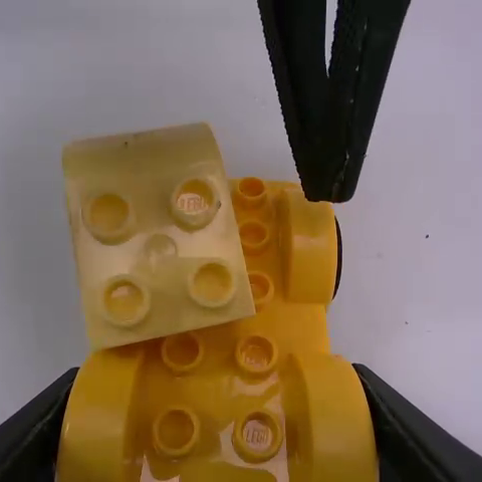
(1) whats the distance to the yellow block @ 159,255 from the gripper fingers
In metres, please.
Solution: 0.040 metres
